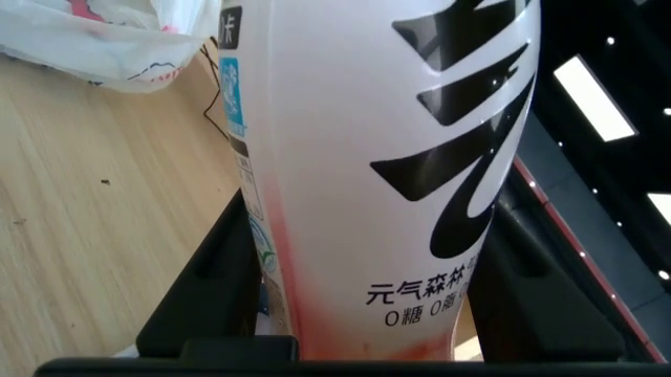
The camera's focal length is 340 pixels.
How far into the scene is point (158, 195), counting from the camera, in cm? 26.0 centimeters
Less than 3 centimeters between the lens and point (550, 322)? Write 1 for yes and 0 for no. 0
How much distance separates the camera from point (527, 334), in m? 0.067 meters
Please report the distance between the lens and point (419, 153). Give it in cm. 6.2 centimeters
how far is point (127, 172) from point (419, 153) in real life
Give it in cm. 24.5 centimeters
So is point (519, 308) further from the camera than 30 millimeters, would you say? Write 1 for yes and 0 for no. 1
